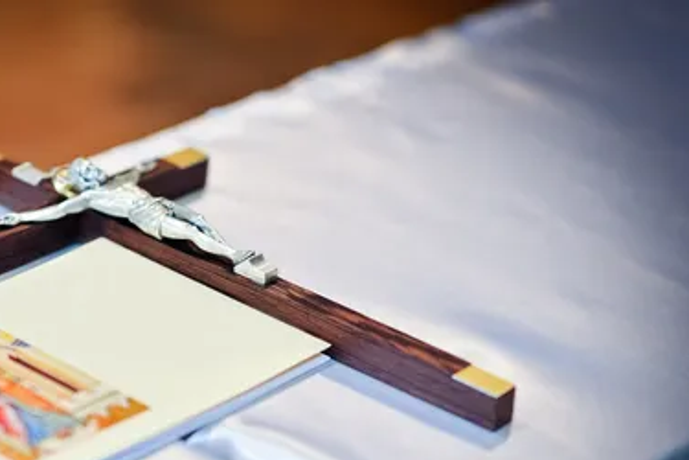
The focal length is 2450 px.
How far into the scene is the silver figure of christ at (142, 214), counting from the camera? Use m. about 1.108 metres
